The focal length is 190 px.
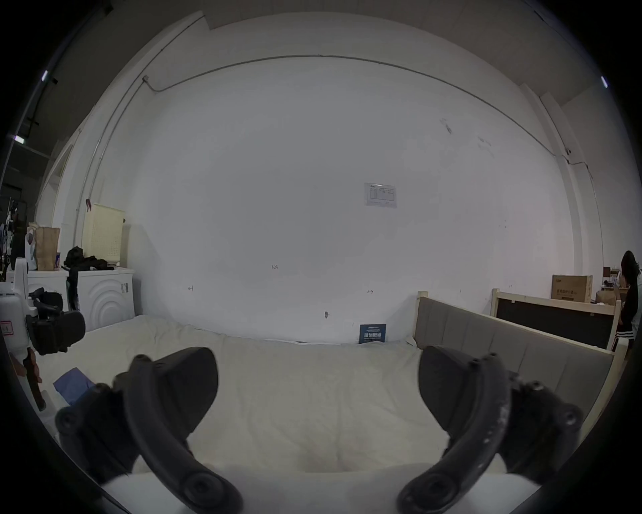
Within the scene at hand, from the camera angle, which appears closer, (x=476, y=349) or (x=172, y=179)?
(x=476, y=349)

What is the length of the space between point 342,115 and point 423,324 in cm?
158.3

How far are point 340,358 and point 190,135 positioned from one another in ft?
6.87

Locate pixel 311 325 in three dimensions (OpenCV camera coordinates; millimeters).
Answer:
(-62, 429, 1158)

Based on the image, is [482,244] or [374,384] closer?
[374,384]

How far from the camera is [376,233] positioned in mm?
1189

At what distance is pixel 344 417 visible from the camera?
0.46 metres

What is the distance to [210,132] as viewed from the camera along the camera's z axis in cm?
120.4

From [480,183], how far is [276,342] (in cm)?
205.9

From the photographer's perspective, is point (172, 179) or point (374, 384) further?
point (172, 179)

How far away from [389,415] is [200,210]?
1579 mm

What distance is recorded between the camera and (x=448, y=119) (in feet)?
4.03

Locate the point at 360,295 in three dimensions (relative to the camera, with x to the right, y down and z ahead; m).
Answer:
(0.252, 0.241, 1.171)

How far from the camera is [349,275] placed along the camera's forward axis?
117.6 centimetres

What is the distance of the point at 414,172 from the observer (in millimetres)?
1208

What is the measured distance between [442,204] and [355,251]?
2.566ft

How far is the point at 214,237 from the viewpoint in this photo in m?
1.18

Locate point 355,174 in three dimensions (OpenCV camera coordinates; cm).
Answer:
(23.2, -56.5, 120.1)

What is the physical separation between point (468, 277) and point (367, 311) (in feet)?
2.81

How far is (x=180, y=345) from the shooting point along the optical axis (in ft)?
2.51

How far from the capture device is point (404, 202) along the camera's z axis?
3.934 feet
